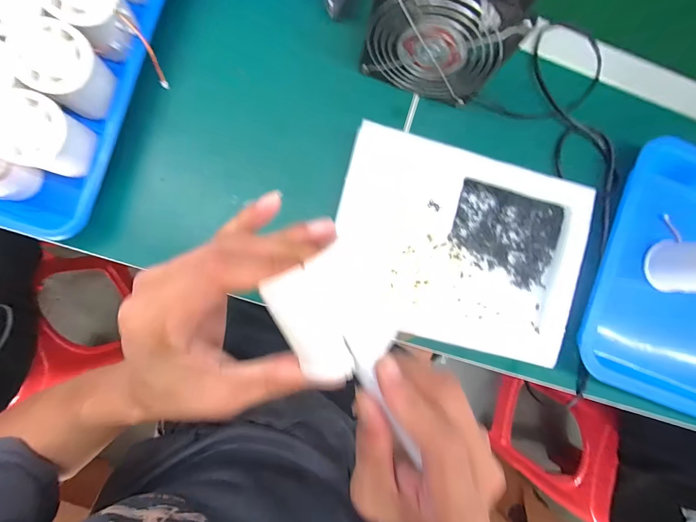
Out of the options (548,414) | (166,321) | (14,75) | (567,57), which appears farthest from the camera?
(548,414)

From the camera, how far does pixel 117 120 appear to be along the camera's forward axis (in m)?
0.277

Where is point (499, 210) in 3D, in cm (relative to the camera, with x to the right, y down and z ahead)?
(15.7, -5.2, 32.1)

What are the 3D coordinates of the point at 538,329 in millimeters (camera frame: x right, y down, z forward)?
(197, 71, 320)

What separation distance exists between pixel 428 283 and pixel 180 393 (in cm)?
22.8

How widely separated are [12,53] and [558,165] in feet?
1.656

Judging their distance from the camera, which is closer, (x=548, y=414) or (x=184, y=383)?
(x=184, y=383)

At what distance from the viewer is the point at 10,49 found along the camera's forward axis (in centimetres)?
23.9

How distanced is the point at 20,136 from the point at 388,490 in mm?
359

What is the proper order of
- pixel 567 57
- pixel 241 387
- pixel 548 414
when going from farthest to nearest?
pixel 548 414 > pixel 567 57 > pixel 241 387

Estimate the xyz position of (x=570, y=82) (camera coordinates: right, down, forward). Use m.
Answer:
(0.248, -0.199, 0.345)

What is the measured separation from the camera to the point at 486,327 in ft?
1.046

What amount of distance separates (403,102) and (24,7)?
12.71 inches

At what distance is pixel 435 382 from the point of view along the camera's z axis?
0.534 feet

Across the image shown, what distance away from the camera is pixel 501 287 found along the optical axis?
32.0 cm

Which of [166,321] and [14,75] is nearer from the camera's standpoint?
[166,321]

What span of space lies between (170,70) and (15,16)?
0.104 metres

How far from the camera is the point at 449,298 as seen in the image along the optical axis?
12.31 inches

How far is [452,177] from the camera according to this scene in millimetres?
301

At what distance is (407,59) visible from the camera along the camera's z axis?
283 millimetres

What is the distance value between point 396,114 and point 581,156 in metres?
0.205

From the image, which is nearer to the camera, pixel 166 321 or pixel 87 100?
pixel 166 321

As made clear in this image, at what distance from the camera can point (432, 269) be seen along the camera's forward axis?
1.013 ft
